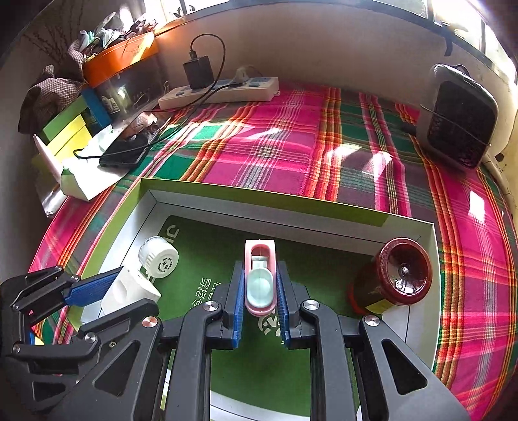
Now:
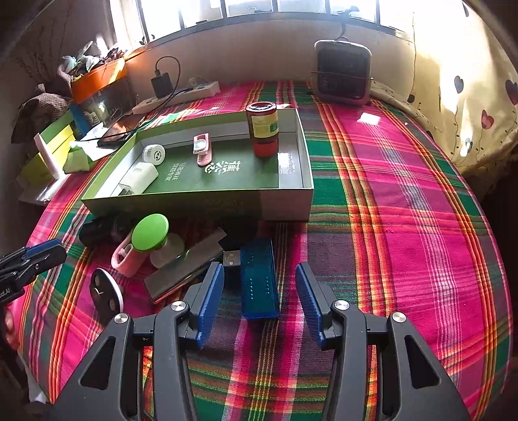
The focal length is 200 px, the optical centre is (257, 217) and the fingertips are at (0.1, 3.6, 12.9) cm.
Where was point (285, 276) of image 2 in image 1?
out of view
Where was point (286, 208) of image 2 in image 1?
out of view
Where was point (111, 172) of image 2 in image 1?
[109, 249]
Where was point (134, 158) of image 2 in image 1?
[139, 223]
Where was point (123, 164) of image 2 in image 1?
[123, 238]
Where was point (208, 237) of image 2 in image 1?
out of view
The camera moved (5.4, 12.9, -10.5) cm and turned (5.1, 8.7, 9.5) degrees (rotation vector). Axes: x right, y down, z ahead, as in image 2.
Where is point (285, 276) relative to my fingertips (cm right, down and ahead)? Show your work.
Same point in image 1: out of view, so can't triangulate
Estimated depth ~ 13.1 cm
Right of the camera ~ 1.9 cm
Down from the camera ~ 4.1 cm
Offset = (right, down, depth) - fingertips = (1.9, 4.1, 13.1) - (0.1, 3.6, 12.9) = (1.8, 0.5, 0.2) cm
Between the fingers? yes
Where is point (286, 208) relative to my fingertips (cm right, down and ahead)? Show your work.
Same point in image 1: out of view, so can't triangulate
Estimated depth ~ 14.7 cm
Right of the camera = (x - centre x) * depth / focal length = (286 - 257) * 14.7 / 200 = 2.1 cm
Down from the camera = (y - centre y) * depth / focal length = (208 - 217) * 14.7 / 200 = -0.7 cm
Offset = (right, down, depth) - fingertips = (2.1, -0.7, 14.7) - (0.1, 3.6, 12.9) = (2.0, -4.3, 1.8) cm
Between the fingers? no
